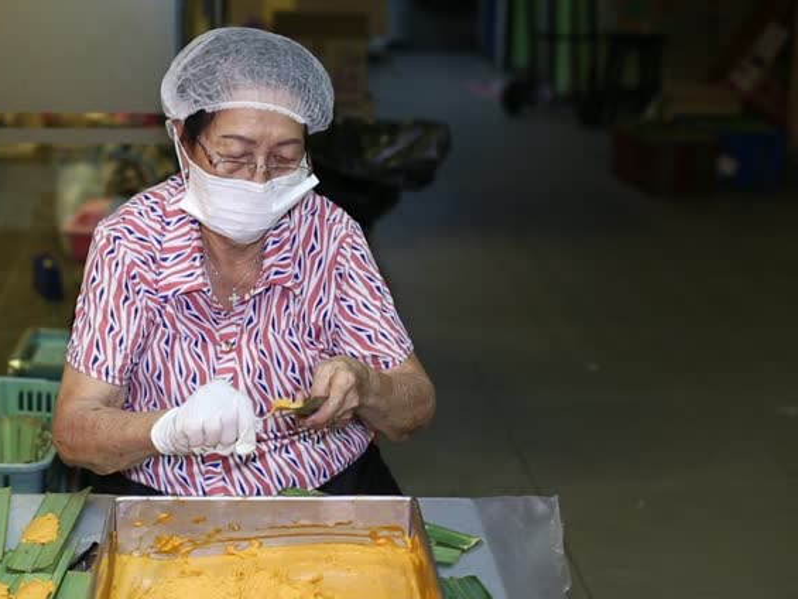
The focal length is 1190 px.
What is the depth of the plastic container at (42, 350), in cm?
349.2
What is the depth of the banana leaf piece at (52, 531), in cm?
176.9
